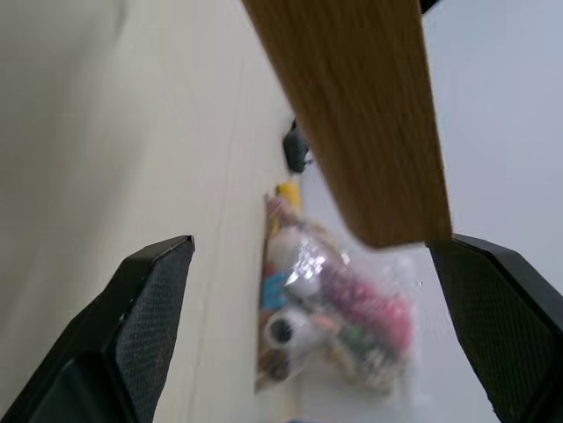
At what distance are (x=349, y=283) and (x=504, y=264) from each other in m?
0.410

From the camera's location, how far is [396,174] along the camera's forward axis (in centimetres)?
8.9

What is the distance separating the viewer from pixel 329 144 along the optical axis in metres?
0.094

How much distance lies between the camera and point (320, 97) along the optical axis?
87 millimetres

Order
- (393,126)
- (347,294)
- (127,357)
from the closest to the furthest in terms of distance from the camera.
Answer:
(127,357)
(393,126)
(347,294)

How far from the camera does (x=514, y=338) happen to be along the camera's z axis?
65 mm

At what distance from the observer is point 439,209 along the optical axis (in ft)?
0.296

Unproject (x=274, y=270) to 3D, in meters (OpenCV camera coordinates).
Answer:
(-0.005, 0.072, 0.425)

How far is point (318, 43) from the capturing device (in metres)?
0.079

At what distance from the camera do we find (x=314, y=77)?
8.5 cm

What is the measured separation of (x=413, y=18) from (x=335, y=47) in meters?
0.016

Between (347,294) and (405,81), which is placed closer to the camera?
(405,81)

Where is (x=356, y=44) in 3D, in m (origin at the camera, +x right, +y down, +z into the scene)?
(0.017, -0.036, 0.075)

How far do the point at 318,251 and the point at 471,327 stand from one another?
380 millimetres

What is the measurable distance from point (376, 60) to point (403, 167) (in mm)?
27

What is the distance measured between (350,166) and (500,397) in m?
0.060

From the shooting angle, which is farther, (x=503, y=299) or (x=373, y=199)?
(x=373, y=199)

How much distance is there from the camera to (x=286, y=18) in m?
0.078

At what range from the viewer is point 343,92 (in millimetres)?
82

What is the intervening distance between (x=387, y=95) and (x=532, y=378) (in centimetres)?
6.3

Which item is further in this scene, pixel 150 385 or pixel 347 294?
pixel 347 294

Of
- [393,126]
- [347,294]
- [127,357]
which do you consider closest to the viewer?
[127,357]

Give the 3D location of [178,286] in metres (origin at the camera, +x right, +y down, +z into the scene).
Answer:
(-0.026, 0.019, 0.090)
